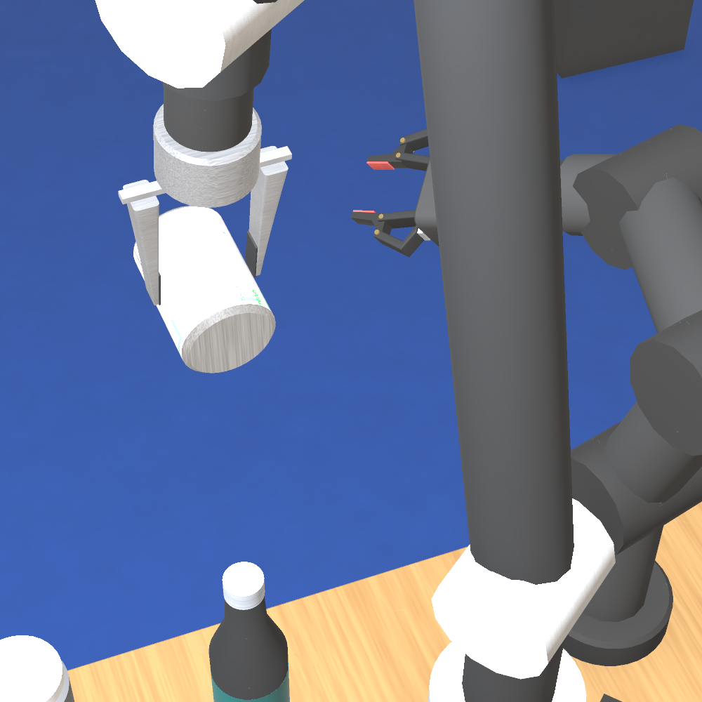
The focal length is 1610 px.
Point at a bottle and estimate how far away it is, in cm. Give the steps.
Position in the image: (248, 643)
Endpoints: (214, 634), (280, 631)
Span in pixels = sqrt((280 - 214)^2 + (634 - 631)^2) = 66 px
True span: about 5.0 cm
Distance = focal length * true span / span in pixels = 1610 * 5.0 / 66 = 122.0 cm
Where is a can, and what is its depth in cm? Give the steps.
Position in the image: (208, 292)
Endpoints: (165, 212), (241, 364)
Span in pixels = sqrt((241 - 165)^2 + (364 - 212)^2) = 170 px
True span: about 12.7 cm
Distance = focal length * true span / span in pixels = 1610 * 12.7 / 170 = 120.3 cm
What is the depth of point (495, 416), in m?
1.041
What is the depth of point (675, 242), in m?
1.183
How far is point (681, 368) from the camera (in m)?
1.068
